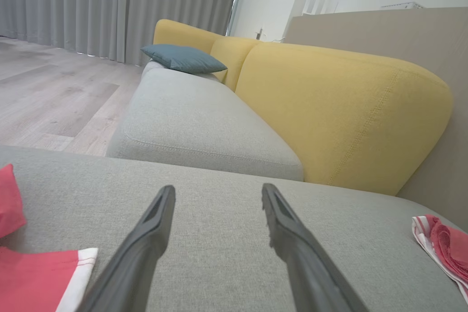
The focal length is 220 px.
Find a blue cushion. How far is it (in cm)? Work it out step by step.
Pixel: (183, 59)
Endpoints: (140, 49), (226, 68)
Span in the image = sqrt((226 - 140)^2 + (68 - 49)^2) = 88 px
Actual span ≈ 65.1 cm
Depth = focal length * actual span / span in the image = 220 * 65.1 / 88 = 162.7 cm
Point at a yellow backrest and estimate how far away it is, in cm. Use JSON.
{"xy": [356, 106], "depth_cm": 57.9}
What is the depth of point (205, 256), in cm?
22.9
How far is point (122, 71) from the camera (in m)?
2.705
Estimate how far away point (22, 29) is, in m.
2.742
